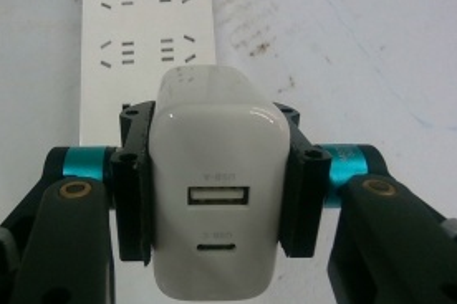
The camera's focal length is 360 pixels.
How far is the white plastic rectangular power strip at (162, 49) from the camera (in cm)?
23.0
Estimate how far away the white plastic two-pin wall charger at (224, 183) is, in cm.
9.0
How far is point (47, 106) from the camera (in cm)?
25.7
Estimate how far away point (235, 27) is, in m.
0.26
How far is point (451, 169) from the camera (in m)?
0.23
